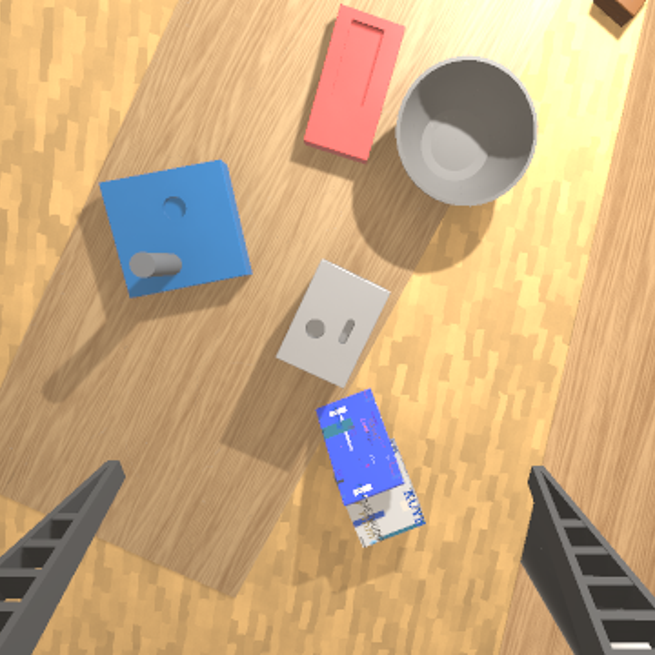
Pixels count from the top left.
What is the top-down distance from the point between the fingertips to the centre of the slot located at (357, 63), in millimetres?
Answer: 202 mm
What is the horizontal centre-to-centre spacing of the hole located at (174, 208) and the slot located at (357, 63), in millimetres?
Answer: 185 mm
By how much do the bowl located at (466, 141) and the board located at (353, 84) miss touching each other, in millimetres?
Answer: 21 mm
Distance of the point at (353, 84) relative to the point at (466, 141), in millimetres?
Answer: 103 mm
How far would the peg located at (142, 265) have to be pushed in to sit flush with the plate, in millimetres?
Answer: 54 mm
